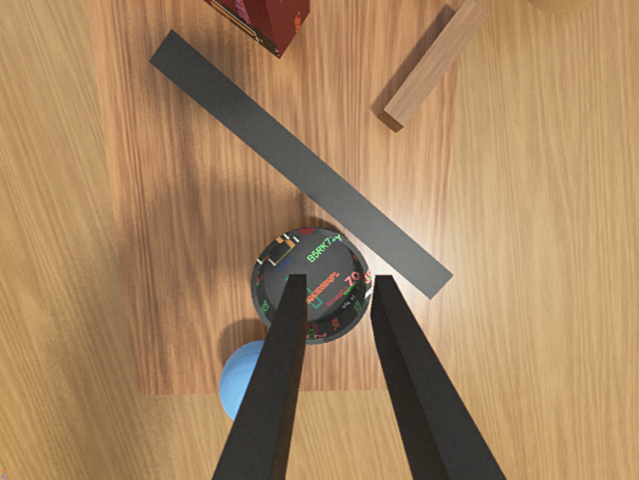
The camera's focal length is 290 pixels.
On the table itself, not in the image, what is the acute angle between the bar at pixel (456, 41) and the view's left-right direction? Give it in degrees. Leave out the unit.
53
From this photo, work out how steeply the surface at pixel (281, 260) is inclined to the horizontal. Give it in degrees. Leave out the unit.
0
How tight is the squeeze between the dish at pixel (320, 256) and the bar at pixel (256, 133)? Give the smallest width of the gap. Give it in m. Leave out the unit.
0.005
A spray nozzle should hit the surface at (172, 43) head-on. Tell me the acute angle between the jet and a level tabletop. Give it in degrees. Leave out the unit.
90
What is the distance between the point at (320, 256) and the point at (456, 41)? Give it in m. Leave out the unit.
0.166
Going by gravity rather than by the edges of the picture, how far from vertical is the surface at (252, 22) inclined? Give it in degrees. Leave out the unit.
0
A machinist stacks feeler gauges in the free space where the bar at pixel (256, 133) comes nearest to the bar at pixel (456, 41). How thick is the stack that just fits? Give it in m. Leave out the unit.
0.050
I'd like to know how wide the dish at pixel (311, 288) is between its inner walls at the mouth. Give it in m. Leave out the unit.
0.077
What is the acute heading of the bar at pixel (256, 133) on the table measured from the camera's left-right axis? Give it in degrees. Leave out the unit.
40
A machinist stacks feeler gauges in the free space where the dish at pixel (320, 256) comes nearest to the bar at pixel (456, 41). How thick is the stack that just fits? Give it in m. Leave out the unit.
0.082
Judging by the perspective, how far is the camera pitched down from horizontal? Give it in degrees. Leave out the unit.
81
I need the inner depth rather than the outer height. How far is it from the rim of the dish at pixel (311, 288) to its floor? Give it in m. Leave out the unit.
0.021
